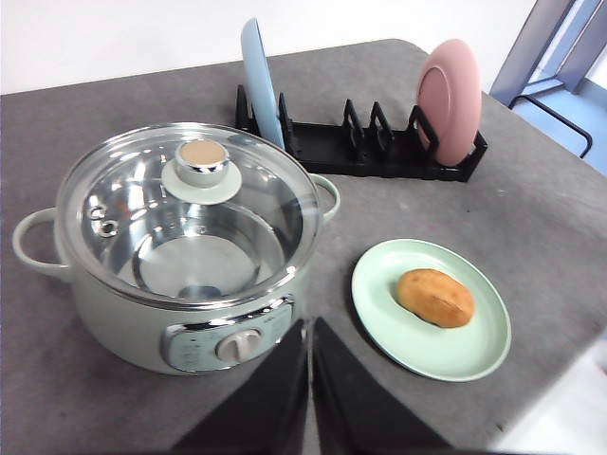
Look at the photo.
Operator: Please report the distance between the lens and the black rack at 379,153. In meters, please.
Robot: approx. 0.742 m
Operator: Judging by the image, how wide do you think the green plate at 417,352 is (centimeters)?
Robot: approx. 20.5 cm
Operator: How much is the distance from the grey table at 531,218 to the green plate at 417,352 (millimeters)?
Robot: approx. 373 mm
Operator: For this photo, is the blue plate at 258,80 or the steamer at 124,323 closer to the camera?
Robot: the steamer
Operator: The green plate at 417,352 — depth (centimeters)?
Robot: approx. 50.9 cm
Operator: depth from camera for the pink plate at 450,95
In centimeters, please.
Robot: approx. 64.6 cm
